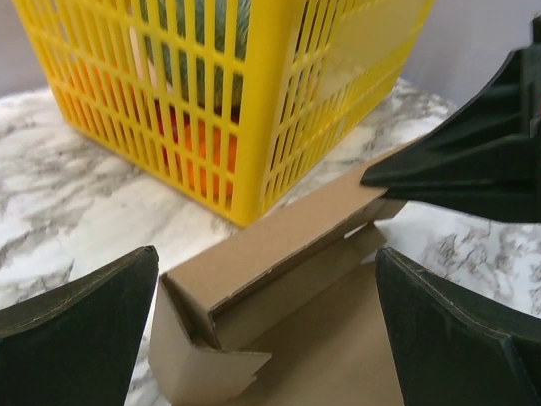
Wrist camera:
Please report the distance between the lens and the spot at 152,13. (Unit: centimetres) Depth: 25.6 cm.
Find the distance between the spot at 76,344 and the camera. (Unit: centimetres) About 9.4 cm.
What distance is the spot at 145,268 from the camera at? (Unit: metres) Its depth is about 0.139 m.
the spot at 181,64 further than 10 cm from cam yes
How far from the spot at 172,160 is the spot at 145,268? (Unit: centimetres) My estimate is 22.7 cm.
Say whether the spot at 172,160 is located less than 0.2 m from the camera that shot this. no
